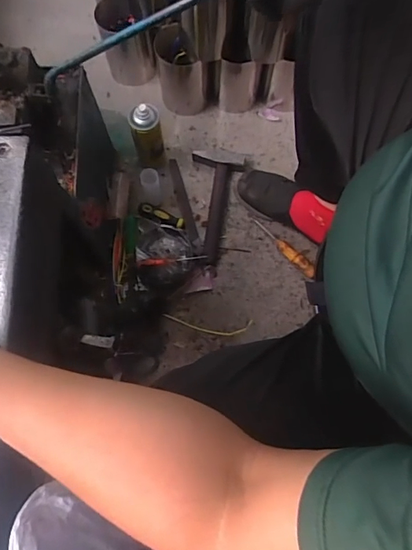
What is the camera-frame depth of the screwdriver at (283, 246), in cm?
93.7
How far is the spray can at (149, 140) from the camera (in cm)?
93.8
